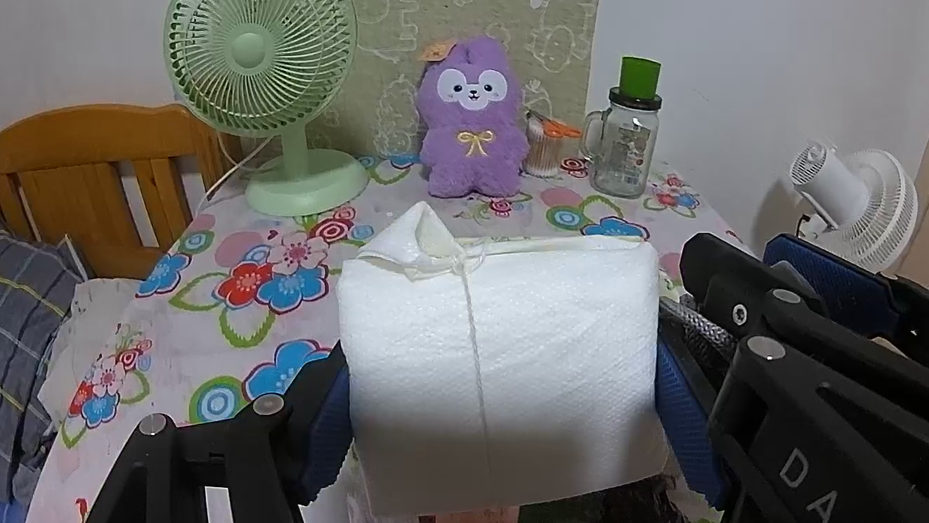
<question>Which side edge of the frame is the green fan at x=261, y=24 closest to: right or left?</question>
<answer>Left.</answer>
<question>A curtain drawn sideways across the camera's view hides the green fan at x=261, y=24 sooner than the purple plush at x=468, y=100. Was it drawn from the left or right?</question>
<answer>Left.</answer>
